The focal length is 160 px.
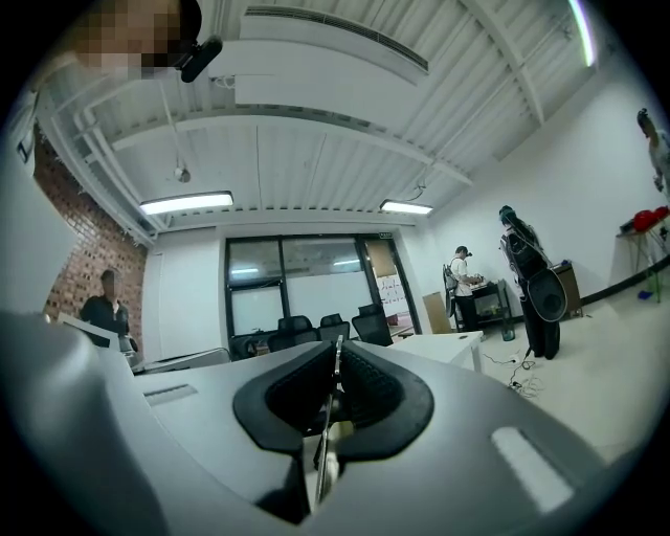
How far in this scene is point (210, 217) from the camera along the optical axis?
6.734 ft

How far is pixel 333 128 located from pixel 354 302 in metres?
2.535

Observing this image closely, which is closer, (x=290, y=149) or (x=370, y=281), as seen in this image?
(x=290, y=149)

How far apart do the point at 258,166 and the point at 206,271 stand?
1.609 m

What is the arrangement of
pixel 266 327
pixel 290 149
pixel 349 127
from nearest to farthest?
pixel 349 127
pixel 290 149
pixel 266 327

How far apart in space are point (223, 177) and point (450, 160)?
10.963 ft

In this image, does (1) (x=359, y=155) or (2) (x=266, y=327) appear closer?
(1) (x=359, y=155)

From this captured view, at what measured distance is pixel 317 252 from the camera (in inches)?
115.12

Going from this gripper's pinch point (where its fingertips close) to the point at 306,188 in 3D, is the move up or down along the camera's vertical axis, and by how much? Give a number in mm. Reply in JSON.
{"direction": "up", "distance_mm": 1195}

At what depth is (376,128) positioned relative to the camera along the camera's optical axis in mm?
1433

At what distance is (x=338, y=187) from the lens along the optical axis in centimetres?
232.0

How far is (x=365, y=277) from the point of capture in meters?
3.040

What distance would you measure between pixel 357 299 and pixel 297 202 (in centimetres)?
198.2

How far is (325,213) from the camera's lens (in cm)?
277.1

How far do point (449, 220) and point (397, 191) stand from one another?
4.547ft

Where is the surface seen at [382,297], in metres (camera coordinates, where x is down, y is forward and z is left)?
(0.638, 2.995, -0.900)

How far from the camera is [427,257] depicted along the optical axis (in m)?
3.357

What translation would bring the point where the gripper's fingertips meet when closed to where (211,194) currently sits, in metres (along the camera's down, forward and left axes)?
(-0.799, 1.208, 1.298)

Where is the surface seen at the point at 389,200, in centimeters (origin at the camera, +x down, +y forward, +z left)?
(-95.5, 215.7, -78.1)

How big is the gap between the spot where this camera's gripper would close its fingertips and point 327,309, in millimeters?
2578

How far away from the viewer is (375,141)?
1.424 metres

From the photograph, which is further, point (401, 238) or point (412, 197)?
point (401, 238)

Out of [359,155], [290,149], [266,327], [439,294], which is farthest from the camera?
[439,294]

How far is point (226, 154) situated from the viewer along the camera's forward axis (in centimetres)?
132.9

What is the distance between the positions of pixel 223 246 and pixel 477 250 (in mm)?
4517

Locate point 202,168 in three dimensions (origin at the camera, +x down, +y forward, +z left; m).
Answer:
(-1.154, 1.350, 1.587)

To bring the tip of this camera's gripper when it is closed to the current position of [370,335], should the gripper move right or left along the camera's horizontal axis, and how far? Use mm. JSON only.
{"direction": "right", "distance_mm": 426}
